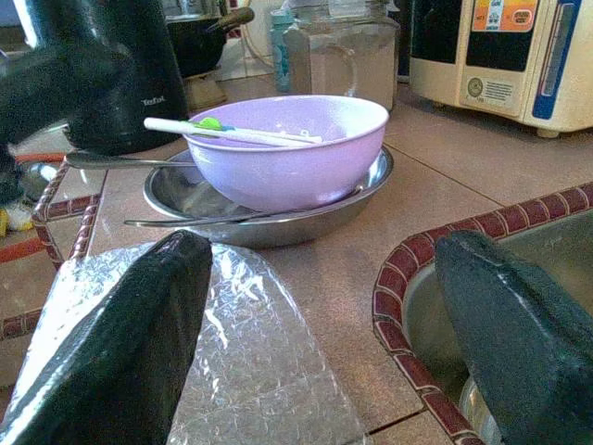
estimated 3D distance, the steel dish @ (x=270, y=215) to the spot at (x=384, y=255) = 0.072m
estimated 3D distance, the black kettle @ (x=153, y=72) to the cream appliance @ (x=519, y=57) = 0.370m
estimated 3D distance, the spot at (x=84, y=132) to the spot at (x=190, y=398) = 0.376m
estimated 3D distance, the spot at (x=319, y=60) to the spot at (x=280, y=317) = 0.315m
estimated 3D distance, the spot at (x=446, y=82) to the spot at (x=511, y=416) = 0.414m
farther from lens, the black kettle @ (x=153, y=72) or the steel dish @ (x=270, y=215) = the black kettle
